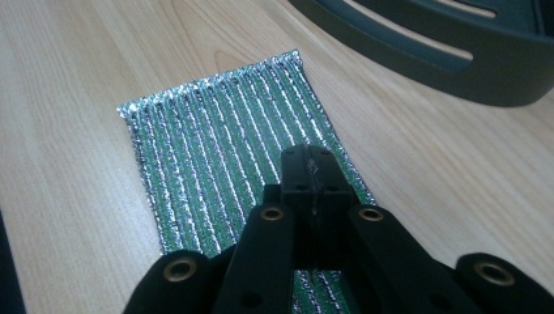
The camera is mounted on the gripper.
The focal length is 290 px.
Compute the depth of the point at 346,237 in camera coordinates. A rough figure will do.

7 cm

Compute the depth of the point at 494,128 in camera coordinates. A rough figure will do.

14 cm

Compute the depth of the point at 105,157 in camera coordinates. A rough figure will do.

14 cm

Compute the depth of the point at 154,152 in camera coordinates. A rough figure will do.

14 cm

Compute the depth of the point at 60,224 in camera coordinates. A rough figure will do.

12 cm

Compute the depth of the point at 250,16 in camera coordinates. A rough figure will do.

18 cm

